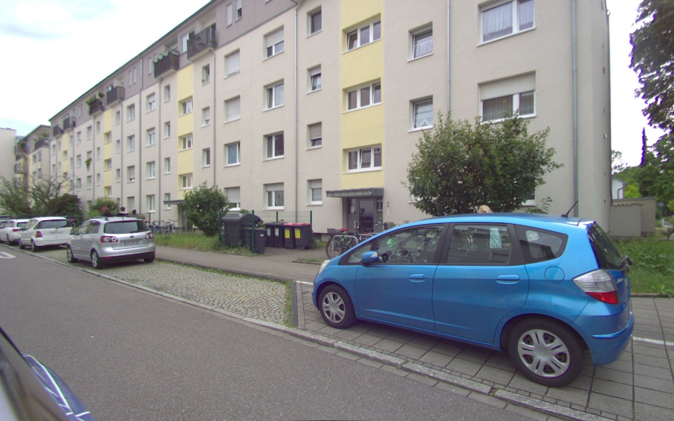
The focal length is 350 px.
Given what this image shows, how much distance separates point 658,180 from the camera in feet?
197

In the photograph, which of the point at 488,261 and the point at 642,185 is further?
the point at 642,185

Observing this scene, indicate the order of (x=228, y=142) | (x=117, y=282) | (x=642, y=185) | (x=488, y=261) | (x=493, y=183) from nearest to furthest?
(x=488, y=261), (x=493, y=183), (x=117, y=282), (x=228, y=142), (x=642, y=185)

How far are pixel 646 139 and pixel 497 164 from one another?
260 ft

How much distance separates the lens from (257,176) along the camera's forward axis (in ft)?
65.6

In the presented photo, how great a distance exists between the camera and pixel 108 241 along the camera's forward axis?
1065 cm

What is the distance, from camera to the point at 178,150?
2627 cm

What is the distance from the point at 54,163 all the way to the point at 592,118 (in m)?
60.7

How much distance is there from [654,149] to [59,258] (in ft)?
290

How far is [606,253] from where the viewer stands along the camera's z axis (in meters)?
3.02

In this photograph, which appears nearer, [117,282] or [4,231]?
[117,282]

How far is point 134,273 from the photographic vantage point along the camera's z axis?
10.1 meters

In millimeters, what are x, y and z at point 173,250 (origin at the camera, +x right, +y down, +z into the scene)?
(-6669, 1702, 14808)

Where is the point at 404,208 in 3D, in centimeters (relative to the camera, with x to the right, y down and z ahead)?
(292, -4, 1396)

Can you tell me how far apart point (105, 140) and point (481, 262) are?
41956 millimetres

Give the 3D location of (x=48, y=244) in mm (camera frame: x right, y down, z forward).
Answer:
(-13407, 1597, 16569)

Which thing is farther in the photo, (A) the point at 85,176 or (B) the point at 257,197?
(A) the point at 85,176

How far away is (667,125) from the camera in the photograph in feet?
62.1

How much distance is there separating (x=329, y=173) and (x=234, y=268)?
789 centimetres

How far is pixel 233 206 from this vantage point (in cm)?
1913

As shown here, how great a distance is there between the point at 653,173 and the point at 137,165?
258 ft

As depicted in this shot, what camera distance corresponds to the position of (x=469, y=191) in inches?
371

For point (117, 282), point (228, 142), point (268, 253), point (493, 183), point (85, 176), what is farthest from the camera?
point (85, 176)
